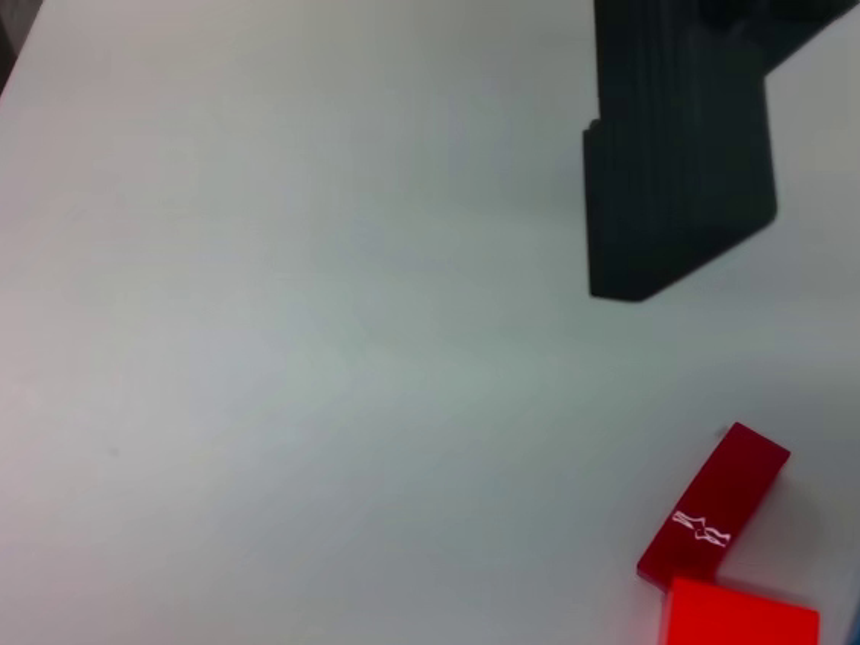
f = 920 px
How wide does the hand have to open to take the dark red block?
0.016 meters.
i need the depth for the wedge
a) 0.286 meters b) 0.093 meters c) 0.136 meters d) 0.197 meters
d) 0.197 meters
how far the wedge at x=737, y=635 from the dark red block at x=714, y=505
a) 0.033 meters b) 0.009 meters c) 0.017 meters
a) 0.033 meters
